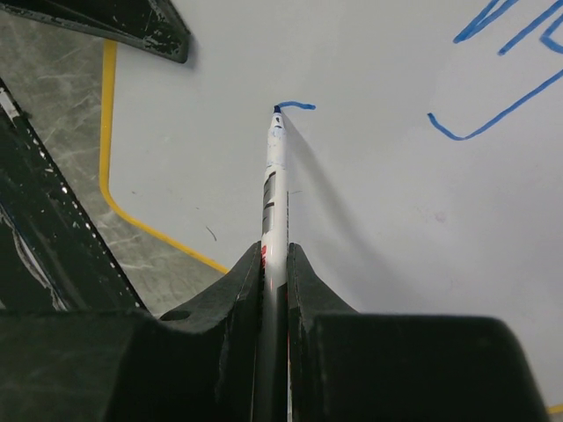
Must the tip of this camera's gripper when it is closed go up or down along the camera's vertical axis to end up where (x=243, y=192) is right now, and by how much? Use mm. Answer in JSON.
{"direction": "up", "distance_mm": 28}

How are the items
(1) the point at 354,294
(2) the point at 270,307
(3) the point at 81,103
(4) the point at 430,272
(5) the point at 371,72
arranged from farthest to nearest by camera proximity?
(3) the point at 81,103 → (1) the point at 354,294 → (4) the point at 430,272 → (5) the point at 371,72 → (2) the point at 270,307

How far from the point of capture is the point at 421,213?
16.1cm

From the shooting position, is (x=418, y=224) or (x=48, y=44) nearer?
(x=418, y=224)

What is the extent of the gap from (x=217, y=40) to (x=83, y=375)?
13.9 cm

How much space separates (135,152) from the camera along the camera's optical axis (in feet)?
0.629

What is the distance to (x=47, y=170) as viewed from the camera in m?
0.305

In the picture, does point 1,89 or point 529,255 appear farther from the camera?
point 1,89

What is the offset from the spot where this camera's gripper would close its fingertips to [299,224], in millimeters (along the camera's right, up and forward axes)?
(11, 10, 39)

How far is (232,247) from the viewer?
0.218 m

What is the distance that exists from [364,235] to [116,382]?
157 mm

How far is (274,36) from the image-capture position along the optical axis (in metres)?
0.134

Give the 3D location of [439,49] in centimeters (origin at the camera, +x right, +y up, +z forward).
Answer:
(5.3, 5.6, 12.0)

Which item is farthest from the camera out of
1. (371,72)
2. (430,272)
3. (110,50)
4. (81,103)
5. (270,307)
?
(81,103)

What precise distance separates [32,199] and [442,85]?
34.2 centimetres

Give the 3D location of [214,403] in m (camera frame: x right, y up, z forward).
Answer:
(-0.014, -0.035, 0.063)

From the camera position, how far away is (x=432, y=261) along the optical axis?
6.96 inches

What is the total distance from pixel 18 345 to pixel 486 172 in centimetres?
15.5

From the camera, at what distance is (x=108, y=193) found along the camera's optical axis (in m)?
0.221

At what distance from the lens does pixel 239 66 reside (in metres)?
0.145

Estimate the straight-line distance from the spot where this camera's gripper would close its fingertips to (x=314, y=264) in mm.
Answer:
60

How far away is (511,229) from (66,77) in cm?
35.1

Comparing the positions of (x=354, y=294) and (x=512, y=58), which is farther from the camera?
(x=354, y=294)

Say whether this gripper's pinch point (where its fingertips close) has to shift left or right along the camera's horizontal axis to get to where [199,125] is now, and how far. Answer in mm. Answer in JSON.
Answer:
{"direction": "left", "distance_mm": 38}

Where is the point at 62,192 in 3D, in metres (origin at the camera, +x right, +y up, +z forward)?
(-0.201, 0.014, 0.305)

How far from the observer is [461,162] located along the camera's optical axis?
0.141m

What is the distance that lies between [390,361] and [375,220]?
0.144 meters
